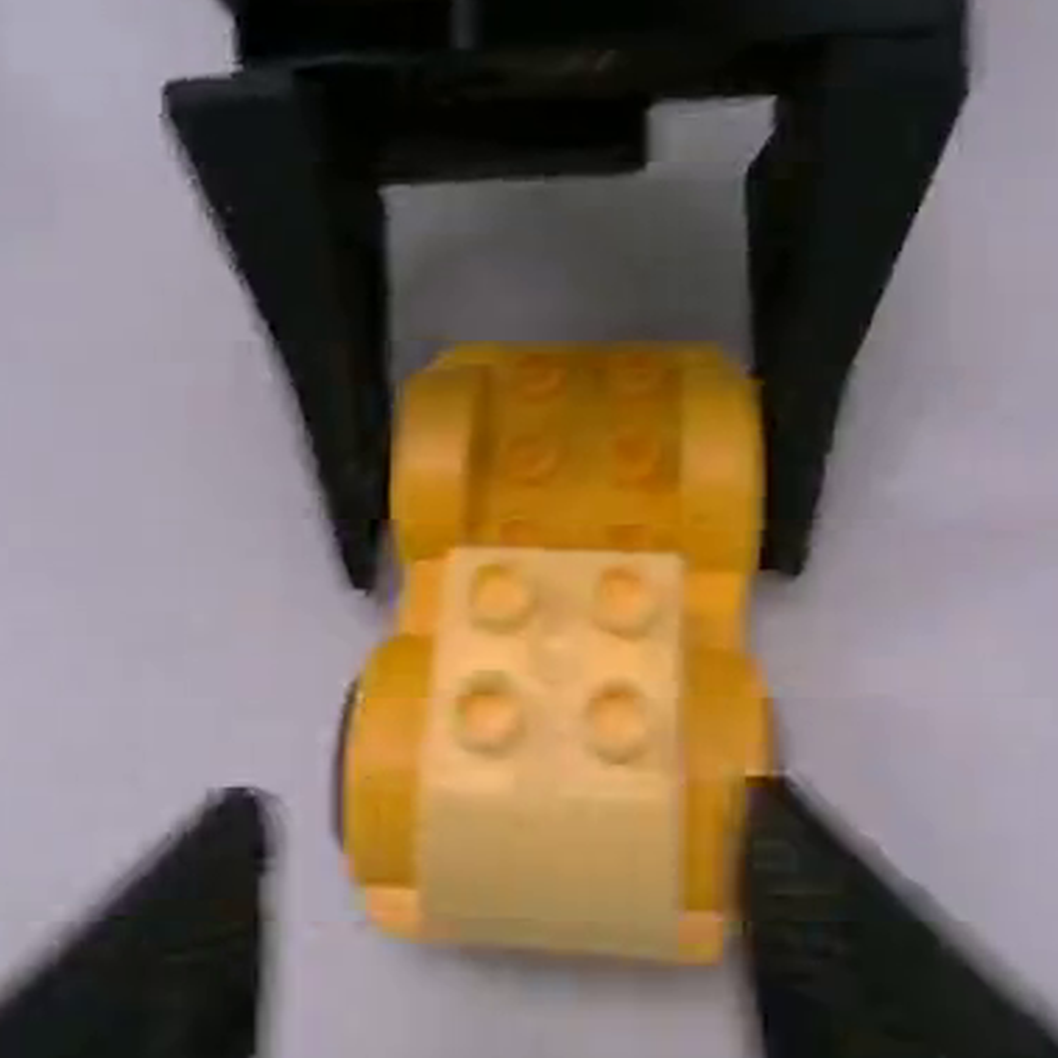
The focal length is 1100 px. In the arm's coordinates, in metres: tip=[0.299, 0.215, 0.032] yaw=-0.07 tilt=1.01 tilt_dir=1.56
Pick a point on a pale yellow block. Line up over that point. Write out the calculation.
Pale yellow block: pixel (551, 780)
Spot straight below the gripper: (543, 914)
Gap right in the picture ≈ 0.002 m
Gap up in the picture ≈ 0.013 m
Picture right, in the arm's axes = (cos(yaw), sin(yaw)) = (cos(-0.07), sin(-0.07)) = (0.998, -0.070)
Picture up, in the arm's axes = (-sin(yaw), cos(yaw)) = (0.070, 0.998)
Move = gap right × picture right + gap up × picture up = 0.002 × (0.998, -0.070) + 0.013 × (0.070, 0.998) = (0.003, 0.013) m
Target = tip + move = (0.299, 0.215) + (0.003, 0.013) = (0.302, 0.228) m
Distance to move = √(0.003² + 0.013²) = 0.013 m
Lined up already (within 0.02 m)? 0.013 < 0.02, so yes
